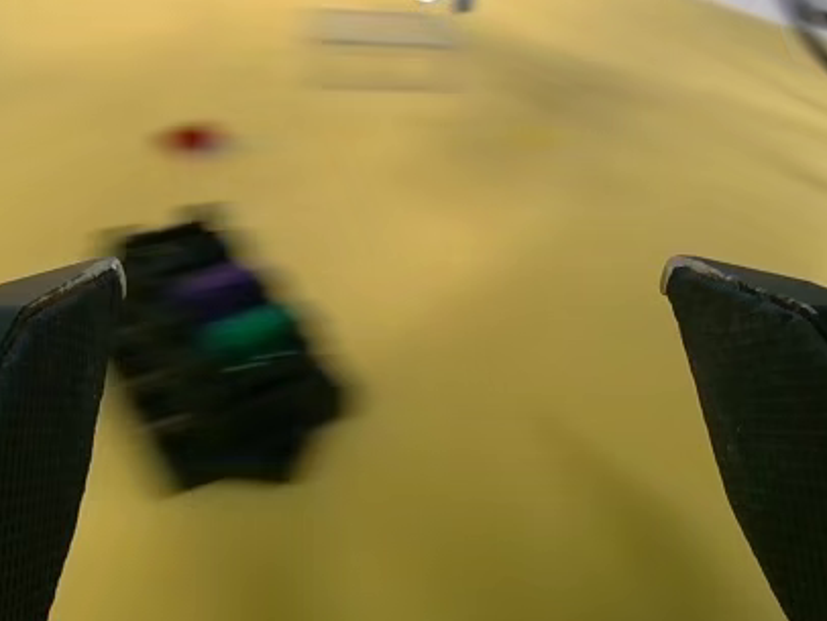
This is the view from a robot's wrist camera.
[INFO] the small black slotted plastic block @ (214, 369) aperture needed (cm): 5
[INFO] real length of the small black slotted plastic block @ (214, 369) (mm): 74
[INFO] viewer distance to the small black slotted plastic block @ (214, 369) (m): 0.19
